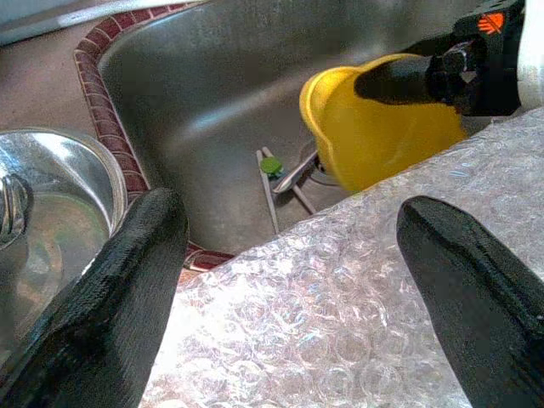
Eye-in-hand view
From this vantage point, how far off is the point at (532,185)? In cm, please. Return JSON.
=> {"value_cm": 12.3}
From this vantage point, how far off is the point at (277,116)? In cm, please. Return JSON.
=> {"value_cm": 45.2}
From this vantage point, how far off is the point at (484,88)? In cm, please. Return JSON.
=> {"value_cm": 19.3}
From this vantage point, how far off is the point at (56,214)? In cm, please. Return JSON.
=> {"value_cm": 18.4}
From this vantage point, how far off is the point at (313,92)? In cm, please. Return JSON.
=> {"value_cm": 24.6}
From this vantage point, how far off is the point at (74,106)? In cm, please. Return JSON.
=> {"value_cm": 25.0}
